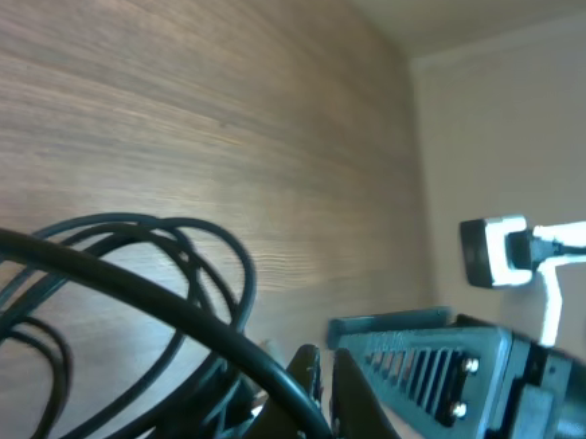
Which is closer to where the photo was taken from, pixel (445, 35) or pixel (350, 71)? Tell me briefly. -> Pixel (445, 35) and pixel (350, 71) differ in depth, and the closer of them is pixel (350, 71).
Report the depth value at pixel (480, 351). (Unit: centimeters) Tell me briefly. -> Pixel (480, 351) is at a depth of 19.5cm.
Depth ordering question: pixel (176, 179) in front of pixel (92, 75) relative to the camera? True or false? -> False.
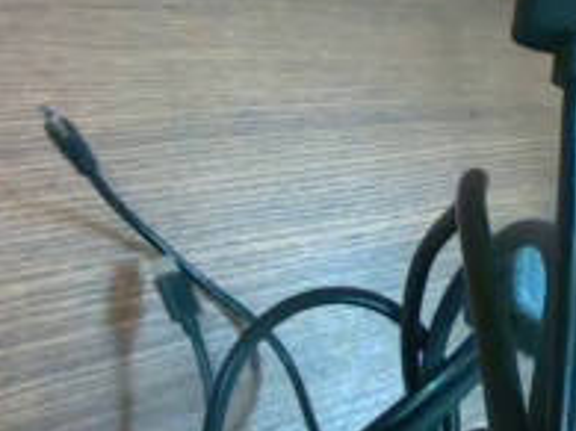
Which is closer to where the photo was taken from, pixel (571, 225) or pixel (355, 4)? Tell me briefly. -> Pixel (571, 225) and pixel (355, 4) differ in depth, and the closer of them is pixel (571, 225).
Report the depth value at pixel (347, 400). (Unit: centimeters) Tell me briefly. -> Pixel (347, 400) is at a depth of 37.7cm.
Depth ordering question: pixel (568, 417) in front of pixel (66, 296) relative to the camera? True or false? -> True.
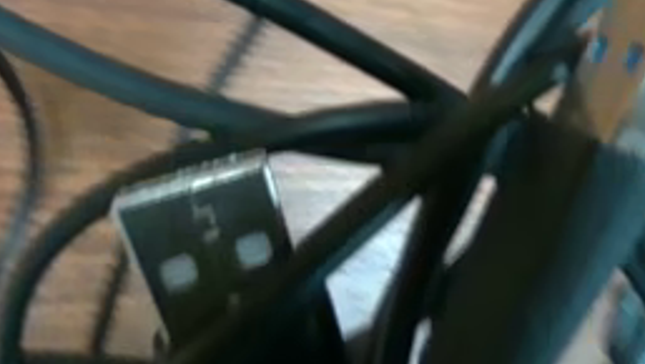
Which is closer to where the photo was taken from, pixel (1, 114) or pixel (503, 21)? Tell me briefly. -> Pixel (1, 114) and pixel (503, 21) differ in depth, and the closer of them is pixel (1, 114).
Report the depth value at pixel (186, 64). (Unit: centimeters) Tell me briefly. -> Pixel (186, 64) is at a depth of 21.3cm.
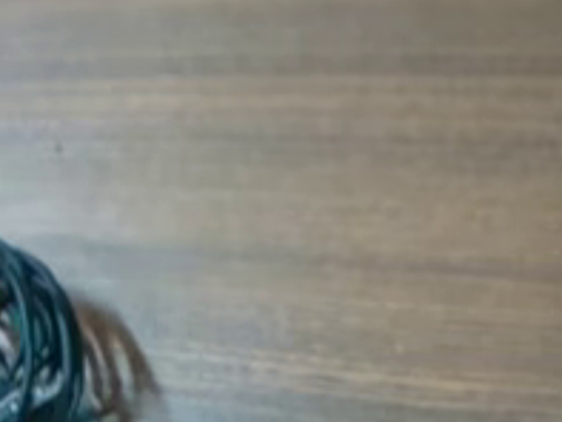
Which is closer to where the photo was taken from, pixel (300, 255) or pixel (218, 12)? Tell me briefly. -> Pixel (300, 255) and pixel (218, 12) differ in depth, and the closer of them is pixel (300, 255).
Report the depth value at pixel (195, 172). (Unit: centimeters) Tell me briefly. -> Pixel (195, 172) is at a depth of 39.5cm.
